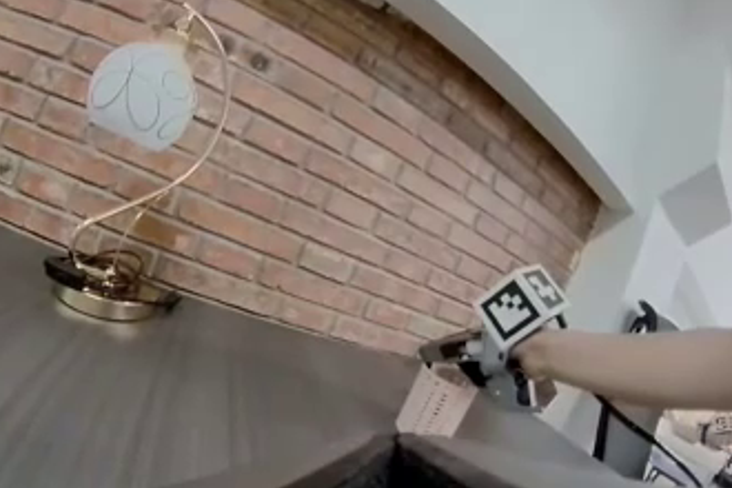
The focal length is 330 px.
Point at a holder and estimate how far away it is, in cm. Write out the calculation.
Position in the image: (435, 402)
Endpoints: (408, 392), (462, 419)
Span in the image = √((462 - 408)² + (419 - 392)²) = 60 px
True span ≈ 8.4 cm
Distance = focal length × true span / span in the image = 330 × 8.4 / 60 = 46.2 cm
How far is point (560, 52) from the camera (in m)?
0.635
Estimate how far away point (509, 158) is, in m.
0.800
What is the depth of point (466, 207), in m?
0.781
